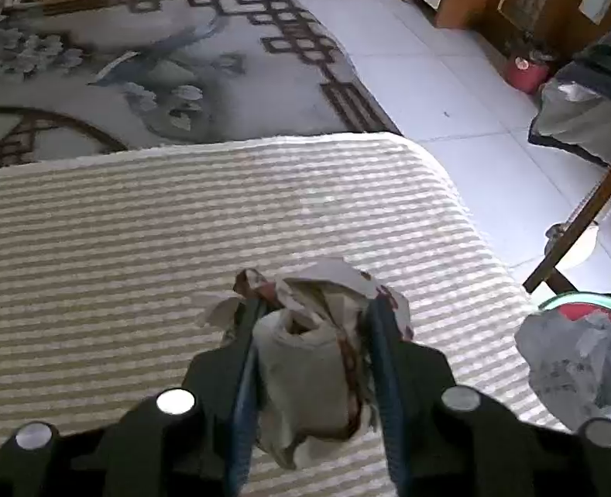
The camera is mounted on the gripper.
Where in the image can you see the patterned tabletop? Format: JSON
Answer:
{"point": [74, 75]}
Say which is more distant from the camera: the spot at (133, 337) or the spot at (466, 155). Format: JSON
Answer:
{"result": "spot at (466, 155)"}
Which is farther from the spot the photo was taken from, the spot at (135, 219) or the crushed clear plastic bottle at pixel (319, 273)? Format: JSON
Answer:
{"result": null}
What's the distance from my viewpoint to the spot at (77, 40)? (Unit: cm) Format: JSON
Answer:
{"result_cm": 48}
